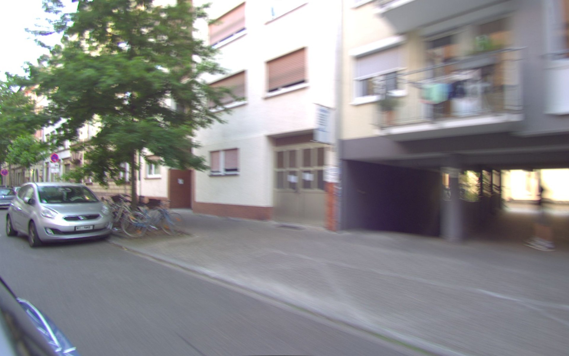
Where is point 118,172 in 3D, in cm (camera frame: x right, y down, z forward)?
(-625, -18, 1143)

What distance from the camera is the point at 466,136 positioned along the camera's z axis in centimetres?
666

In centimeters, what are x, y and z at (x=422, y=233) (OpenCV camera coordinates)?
(685, 265, 1427)

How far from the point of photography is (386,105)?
6.66m

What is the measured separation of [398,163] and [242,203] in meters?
6.40

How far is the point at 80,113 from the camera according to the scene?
8.79m

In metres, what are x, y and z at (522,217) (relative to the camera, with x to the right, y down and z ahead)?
(10.16, 1.65, 12.43)

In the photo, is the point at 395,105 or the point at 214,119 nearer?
the point at 395,105

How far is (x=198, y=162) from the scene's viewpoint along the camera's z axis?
34.1ft

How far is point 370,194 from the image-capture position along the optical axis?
10061mm

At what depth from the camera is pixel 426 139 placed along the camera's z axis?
724 cm

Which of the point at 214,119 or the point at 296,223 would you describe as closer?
the point at 296,223

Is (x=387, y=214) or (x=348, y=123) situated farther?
(x=387, y=214)

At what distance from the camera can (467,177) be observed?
26.7 m

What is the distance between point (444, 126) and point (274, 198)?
644 cm

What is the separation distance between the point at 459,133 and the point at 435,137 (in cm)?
51

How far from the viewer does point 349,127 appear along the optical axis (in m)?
8.64

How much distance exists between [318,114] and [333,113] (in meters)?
0.53

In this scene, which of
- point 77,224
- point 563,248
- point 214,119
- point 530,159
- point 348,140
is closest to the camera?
point 563,248

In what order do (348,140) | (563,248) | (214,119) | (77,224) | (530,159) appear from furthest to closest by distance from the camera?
(214,119) > (530,159) > (348,140) > (77,224) > (563,248)

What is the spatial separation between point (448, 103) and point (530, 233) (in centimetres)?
432

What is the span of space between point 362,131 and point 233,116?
586 centimetres

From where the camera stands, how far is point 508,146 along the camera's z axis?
616 centimetres
